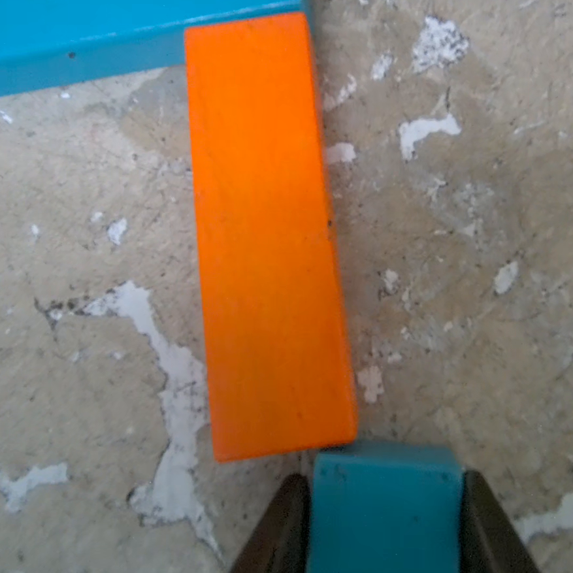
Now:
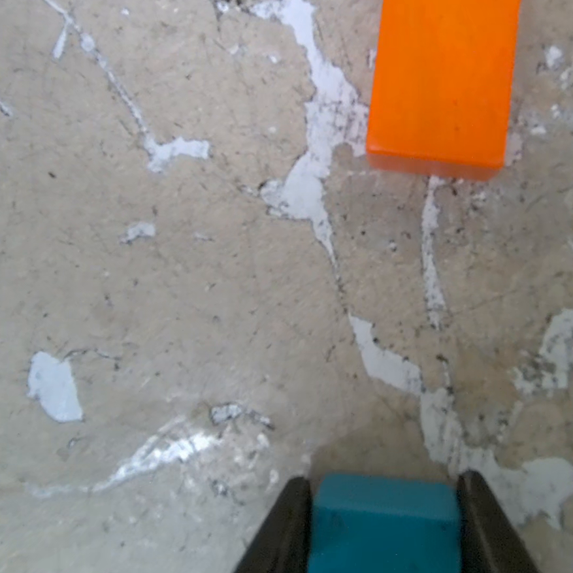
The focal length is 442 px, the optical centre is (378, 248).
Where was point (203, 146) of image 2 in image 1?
[61, 469]
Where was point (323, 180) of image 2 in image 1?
[192, 470]
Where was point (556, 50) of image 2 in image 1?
[392, 273]
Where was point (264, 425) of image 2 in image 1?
out of view
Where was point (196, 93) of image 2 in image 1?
[44, 414]
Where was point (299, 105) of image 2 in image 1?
[153, 397]
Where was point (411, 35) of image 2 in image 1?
[235, 331]
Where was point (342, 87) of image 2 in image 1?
[193, 366]
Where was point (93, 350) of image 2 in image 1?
out of view
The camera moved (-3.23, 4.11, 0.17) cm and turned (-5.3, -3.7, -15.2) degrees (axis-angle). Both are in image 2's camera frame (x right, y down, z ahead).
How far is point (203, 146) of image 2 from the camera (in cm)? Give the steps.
Same point in image 1: (61, 469)
Lens distortion: small, but non-square pixels can throw off triangulation
Depth ≈ 10.8 cm
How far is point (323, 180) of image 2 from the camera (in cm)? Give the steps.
Same point in image 1: (192, 470)
Lens distortion: small, but non-square pixels can throw off triangulation
Depth ≈ 10.5 cm
